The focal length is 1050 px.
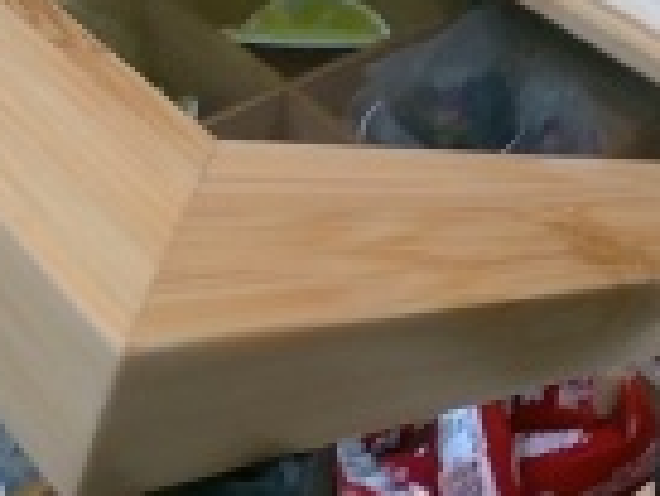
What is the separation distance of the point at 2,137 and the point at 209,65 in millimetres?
217

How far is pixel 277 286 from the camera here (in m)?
0.072

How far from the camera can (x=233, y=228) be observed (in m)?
0.076

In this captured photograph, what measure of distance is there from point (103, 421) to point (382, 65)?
8.95 inches

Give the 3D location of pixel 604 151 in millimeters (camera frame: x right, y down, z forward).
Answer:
(72, -25, 271)

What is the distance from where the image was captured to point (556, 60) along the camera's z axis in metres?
0.287

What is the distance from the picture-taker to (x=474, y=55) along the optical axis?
29.3 cm

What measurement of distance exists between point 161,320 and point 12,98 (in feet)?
0.088

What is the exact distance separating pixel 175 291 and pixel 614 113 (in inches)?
8.88

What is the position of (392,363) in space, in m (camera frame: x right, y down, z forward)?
(0.005, 0.009, 0.079)

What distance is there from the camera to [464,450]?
0.188 m

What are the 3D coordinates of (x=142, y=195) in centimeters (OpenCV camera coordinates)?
(-1.3, -0.4, 7.6)

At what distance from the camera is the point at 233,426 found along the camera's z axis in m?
0.072

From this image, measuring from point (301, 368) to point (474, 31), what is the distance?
241mm

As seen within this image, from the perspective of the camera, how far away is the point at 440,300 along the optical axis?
0.079 metres

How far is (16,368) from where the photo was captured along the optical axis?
0.070 m

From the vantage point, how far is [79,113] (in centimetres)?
8.3
